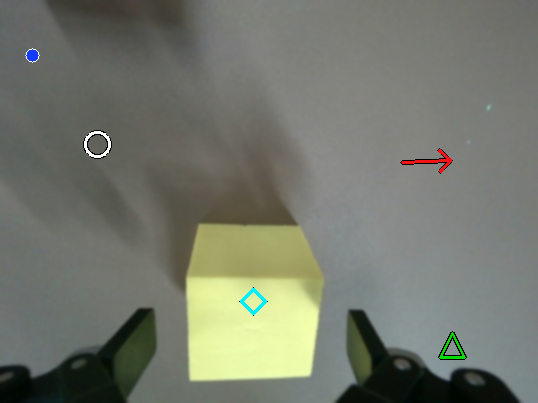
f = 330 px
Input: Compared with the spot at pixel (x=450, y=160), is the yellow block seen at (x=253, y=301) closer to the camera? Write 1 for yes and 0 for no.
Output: 1
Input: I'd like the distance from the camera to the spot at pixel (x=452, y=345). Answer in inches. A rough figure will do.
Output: 10 inches
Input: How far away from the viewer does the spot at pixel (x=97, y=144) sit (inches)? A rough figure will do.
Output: 7 inches
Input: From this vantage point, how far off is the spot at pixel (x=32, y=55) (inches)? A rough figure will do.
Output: 6 inches
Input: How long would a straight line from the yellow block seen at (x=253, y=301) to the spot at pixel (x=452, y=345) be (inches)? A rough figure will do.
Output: 8 inches
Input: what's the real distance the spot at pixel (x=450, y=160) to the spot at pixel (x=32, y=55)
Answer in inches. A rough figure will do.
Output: 9 inches
